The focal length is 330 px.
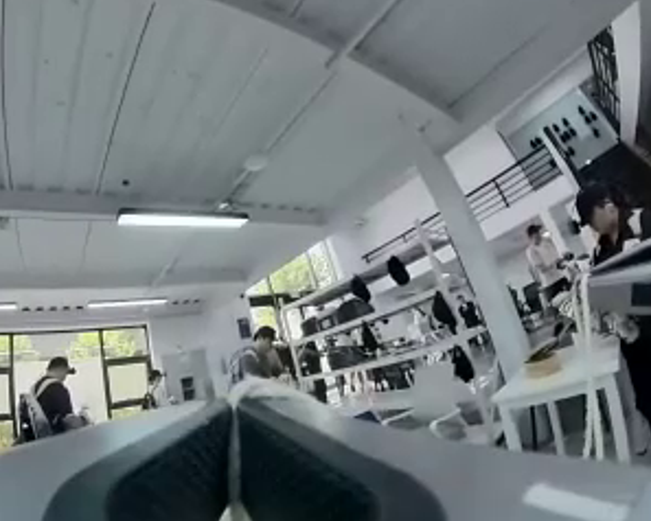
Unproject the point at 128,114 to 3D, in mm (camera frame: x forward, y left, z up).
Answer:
(1775, 1253, 973)

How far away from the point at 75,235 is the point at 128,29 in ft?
7.899

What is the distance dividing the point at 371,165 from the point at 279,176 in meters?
1.050

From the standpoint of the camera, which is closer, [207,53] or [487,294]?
[207,53]

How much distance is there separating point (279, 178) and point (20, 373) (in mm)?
4398

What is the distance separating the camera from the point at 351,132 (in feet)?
9.496

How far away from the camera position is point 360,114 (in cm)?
269.3

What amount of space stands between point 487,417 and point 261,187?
9.150ft

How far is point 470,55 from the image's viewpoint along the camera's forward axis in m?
2.414

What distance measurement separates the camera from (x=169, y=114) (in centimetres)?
193.7

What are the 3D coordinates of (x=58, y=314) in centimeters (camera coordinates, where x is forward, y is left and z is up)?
(371.5, 377.2, -86.1)

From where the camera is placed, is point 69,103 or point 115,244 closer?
point 69,103

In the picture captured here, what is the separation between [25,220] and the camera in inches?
87.17

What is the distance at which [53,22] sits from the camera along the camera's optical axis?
40.11 inches

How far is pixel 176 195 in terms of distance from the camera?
2847 millimetres

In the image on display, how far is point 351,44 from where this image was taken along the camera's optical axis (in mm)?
1706

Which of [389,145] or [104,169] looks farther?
[389,145]
